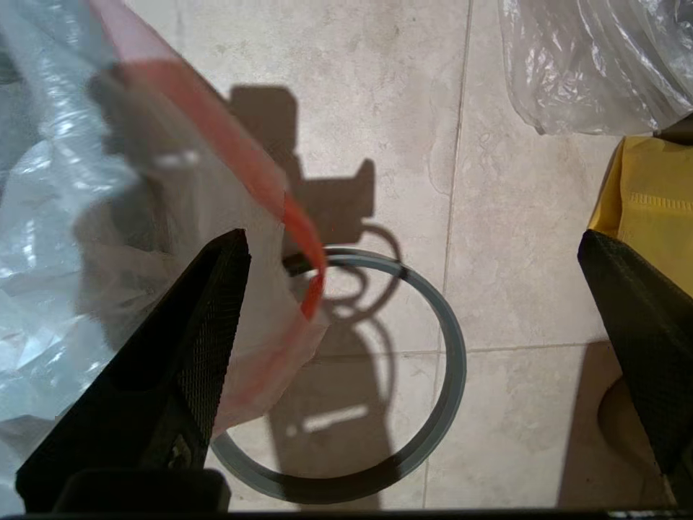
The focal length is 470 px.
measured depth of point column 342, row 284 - 0.438 m
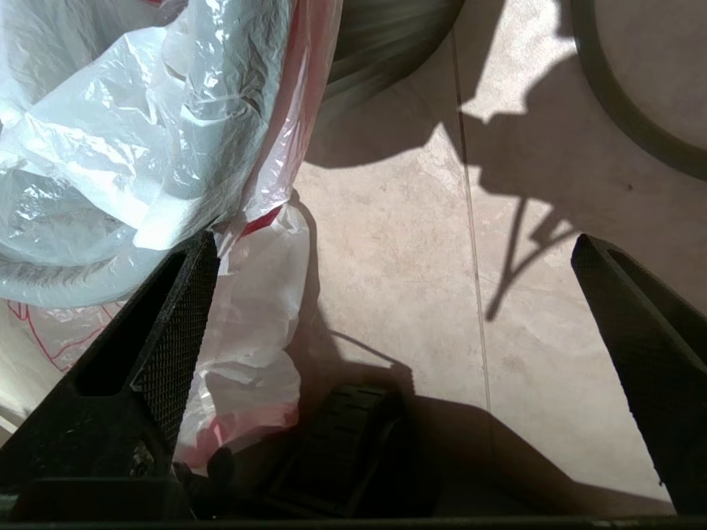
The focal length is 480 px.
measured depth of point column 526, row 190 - 0.352 m
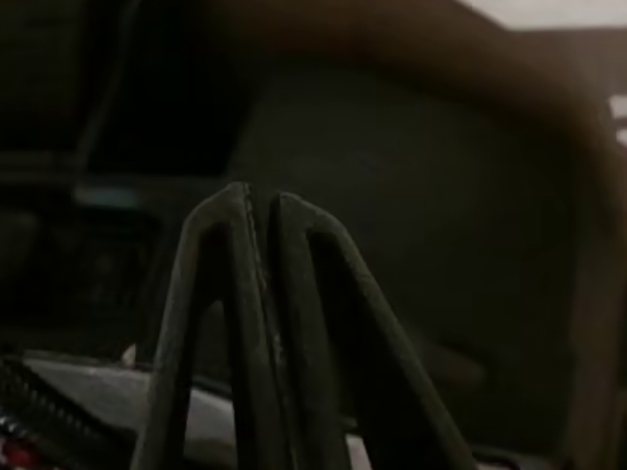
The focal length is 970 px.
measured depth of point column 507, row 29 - 0.506 m
